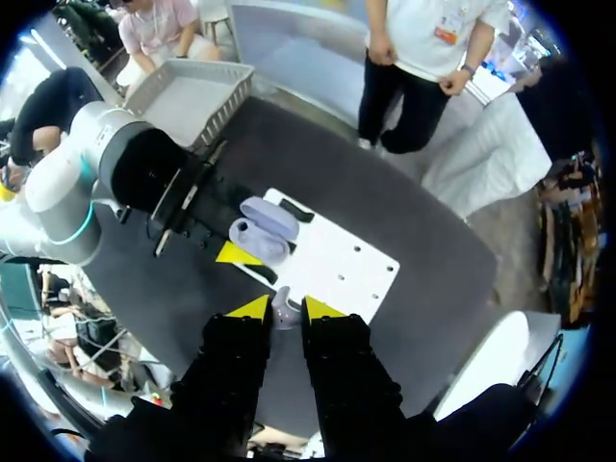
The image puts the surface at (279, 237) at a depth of 15.2 centimeters.
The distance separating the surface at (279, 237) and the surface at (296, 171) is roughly 26.0 centimeters.
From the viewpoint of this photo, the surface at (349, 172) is 38.7 centimeters away.
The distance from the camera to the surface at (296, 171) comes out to 38.6 centimeters.
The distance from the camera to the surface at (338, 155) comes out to 39.2 centimeters.
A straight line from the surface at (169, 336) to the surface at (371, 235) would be 48.0 centimeters long.
